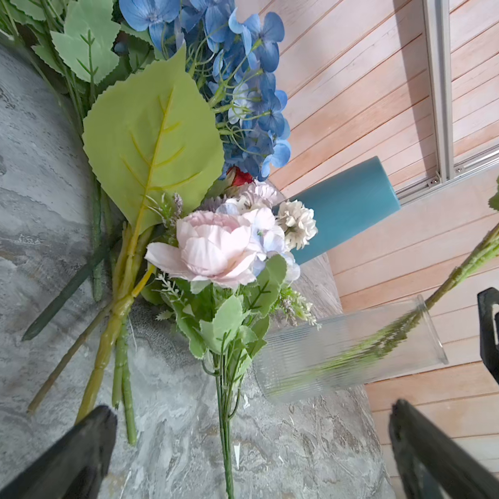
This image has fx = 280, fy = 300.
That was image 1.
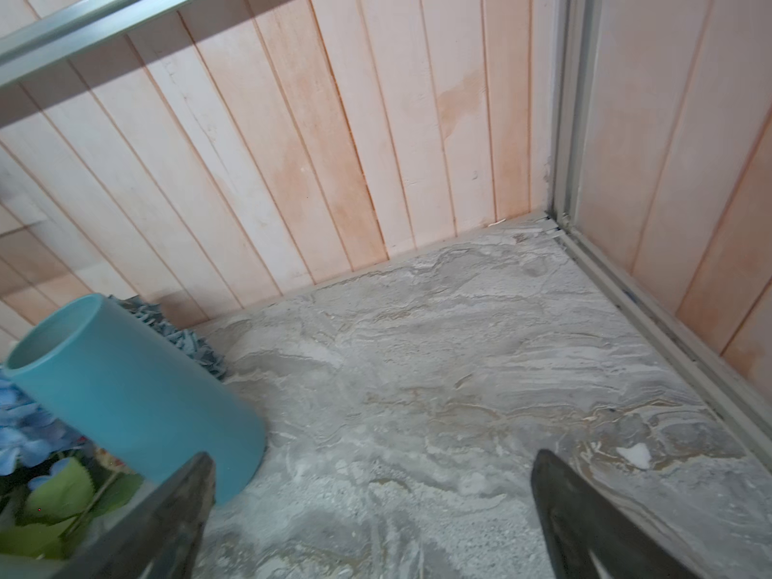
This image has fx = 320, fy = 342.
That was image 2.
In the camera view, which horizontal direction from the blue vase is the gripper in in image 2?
Right.
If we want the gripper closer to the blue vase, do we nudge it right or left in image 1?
Right.
